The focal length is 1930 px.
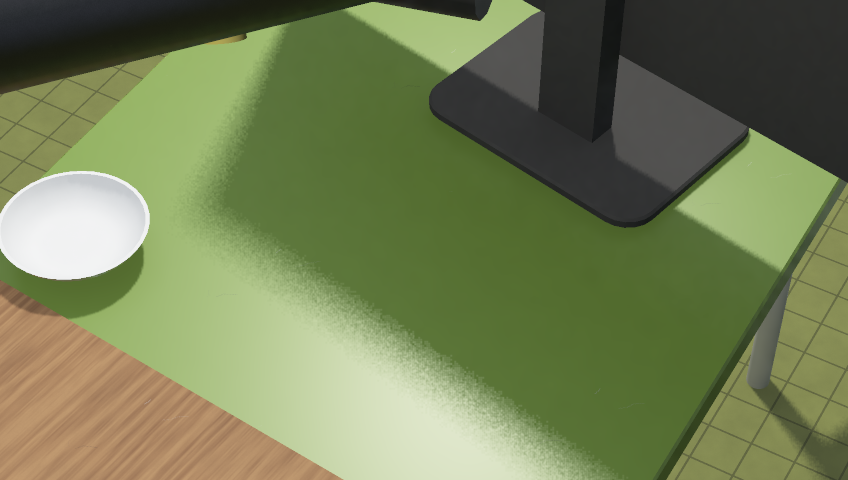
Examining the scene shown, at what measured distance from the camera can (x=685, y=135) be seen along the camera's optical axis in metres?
1.52

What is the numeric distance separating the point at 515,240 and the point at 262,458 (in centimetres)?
27.5

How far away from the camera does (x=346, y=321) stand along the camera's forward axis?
1398mm

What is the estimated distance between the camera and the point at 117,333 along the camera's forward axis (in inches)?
54.65

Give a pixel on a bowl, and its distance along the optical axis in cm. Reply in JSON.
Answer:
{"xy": [73, 225], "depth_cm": 145.8}

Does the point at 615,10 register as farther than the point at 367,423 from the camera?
Yes

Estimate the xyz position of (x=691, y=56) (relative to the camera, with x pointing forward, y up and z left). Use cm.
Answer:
(142.3, 13.5, -19.7)

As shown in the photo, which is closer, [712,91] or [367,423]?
[367,423]

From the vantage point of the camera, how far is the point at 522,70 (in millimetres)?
1577

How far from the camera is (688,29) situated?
4.625ft

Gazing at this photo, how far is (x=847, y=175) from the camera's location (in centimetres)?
137.8

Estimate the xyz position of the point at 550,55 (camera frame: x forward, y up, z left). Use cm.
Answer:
(149.3, 14.3, -9.8)

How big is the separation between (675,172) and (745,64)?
5.30 inches

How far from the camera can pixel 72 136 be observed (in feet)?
8.68

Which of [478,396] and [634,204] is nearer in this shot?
[478,396]

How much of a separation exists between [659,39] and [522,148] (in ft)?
0.48

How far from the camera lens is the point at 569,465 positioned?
1.31m

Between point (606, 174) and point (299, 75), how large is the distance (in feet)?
0.90
